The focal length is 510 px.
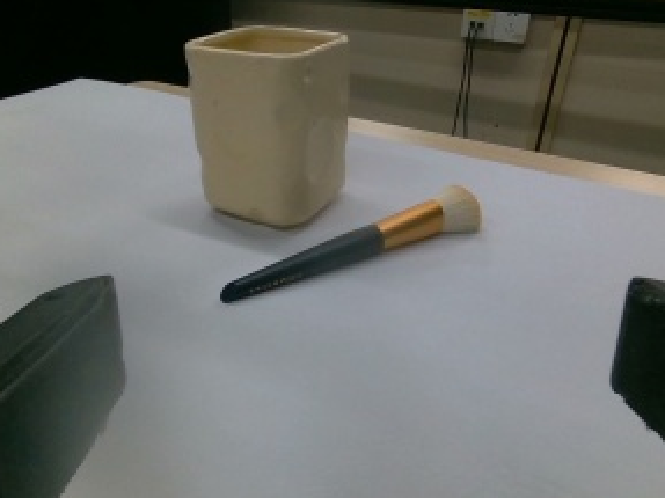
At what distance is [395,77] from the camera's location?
1.56m

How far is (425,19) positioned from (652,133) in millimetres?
680

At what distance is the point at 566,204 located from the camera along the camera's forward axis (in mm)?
358

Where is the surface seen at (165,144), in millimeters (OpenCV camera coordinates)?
(-151, -94, 454)

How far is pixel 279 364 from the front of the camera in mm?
226

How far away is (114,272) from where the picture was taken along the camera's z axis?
0.29 meters

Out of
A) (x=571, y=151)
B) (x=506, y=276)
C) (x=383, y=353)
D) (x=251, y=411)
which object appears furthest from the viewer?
(x=571, y=151)

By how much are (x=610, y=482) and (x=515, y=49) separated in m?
1.41

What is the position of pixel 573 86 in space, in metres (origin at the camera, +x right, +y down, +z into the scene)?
(0.647, -0.436, 1.369)

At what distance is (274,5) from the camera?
1619mm

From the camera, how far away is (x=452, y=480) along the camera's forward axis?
179 millimetres

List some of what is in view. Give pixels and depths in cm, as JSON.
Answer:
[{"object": "small brush", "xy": [353, 251], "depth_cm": 28.9}, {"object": "cup", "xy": [272, 126], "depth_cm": 28.4}]

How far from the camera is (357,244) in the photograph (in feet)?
0.95

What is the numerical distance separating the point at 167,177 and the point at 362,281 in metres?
0.20

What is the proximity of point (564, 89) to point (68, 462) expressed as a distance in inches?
60.55

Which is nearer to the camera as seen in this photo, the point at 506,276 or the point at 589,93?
the point at 506,276

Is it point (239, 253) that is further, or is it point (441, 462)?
point (239, 253)

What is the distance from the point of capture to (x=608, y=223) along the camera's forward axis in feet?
1.10
